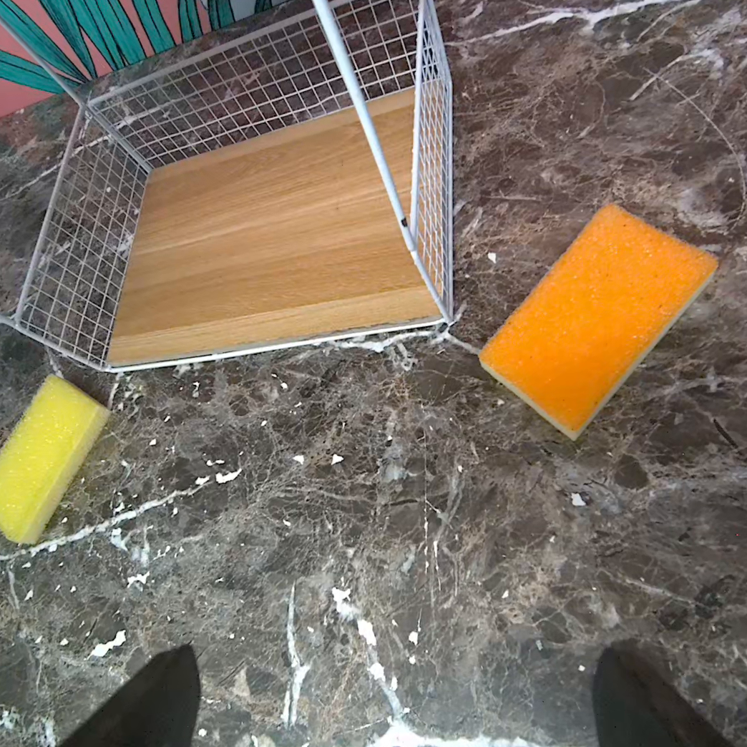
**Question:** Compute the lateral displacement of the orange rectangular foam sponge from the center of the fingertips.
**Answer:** Looks like 0.118 meters right.

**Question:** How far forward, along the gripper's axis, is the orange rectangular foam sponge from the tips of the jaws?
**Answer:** 0.200 meters in the pointing direction.

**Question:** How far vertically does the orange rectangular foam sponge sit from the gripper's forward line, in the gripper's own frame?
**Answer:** A correction of 0.006 meters up.

